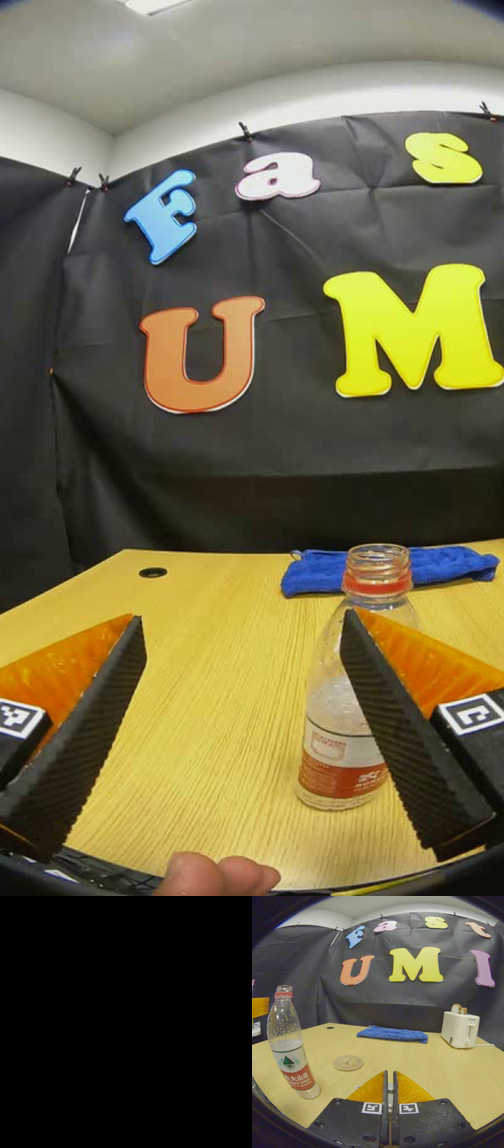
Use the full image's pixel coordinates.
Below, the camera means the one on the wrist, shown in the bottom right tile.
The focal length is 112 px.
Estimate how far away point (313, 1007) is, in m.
0.85
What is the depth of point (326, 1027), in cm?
73.6
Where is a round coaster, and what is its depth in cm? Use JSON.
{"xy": [348, 1063], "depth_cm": 28.9}
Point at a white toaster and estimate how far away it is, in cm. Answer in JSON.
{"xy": [460, 1029], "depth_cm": 40.6}
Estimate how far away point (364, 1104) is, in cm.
6.5
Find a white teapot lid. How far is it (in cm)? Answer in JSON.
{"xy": [390, 1086], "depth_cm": 10.3}
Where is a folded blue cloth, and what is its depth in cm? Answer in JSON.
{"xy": [393, 1034], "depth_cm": 55.5}
